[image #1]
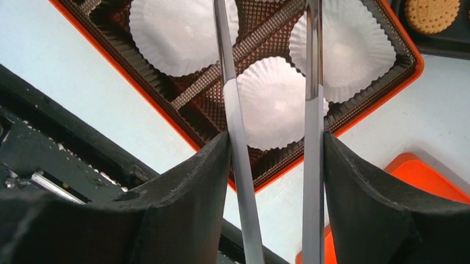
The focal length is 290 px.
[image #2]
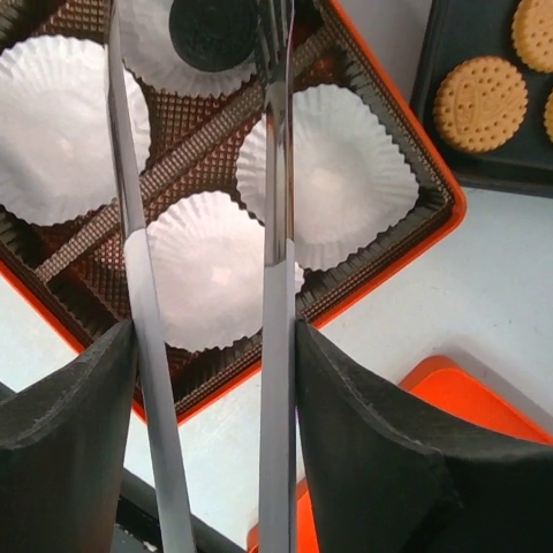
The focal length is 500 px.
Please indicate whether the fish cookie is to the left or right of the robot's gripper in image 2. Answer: right
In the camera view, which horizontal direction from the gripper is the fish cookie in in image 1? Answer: right
